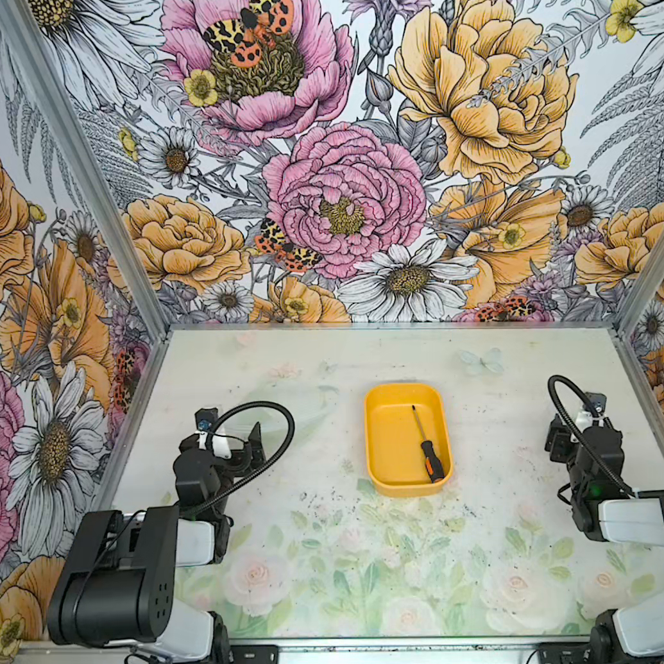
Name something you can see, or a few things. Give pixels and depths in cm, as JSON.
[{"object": "orange black screwdriver", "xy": [435, 473], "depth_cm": 94.5}, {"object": "yellow plastic bin", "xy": [395, 460], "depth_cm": 98.4}]
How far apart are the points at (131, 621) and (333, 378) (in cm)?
74.5
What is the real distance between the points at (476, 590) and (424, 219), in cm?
74.0
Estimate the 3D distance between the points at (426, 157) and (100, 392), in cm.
81.6
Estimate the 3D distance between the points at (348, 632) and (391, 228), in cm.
79.2
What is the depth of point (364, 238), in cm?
109.0
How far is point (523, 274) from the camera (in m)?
1.17
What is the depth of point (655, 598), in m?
0.58
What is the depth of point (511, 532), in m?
0.90
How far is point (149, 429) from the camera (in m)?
1.06
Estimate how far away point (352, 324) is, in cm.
128.7
